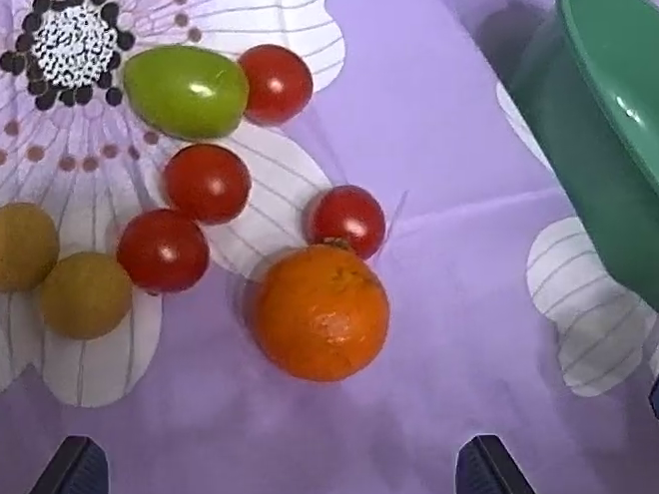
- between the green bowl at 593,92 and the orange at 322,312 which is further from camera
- The green bowl is more distant.
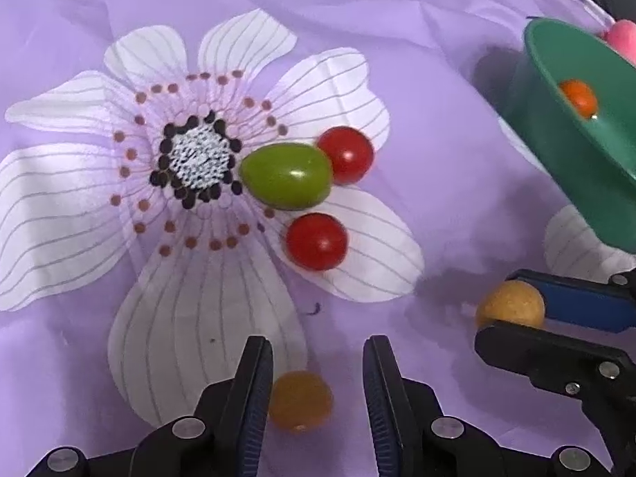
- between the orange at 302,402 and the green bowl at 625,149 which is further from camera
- The green bowl is more distant.
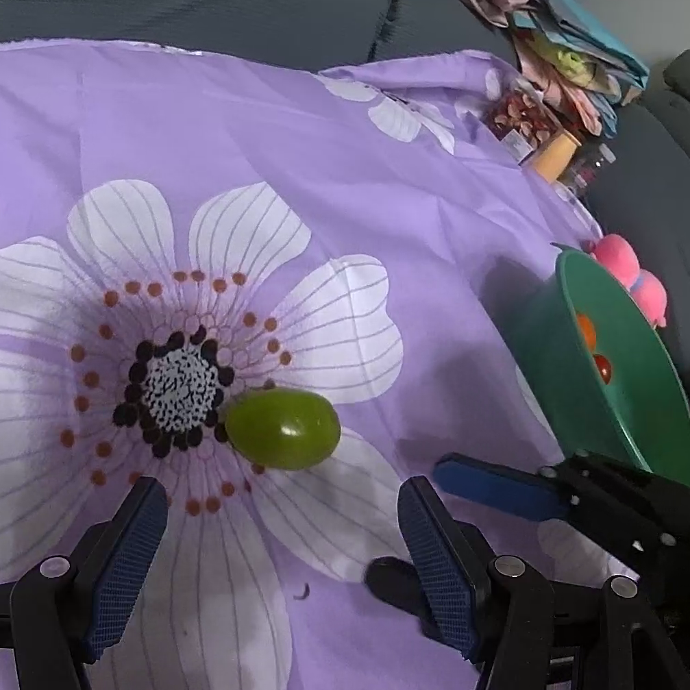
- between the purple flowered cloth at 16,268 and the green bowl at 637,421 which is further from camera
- The green bowl is more distant.
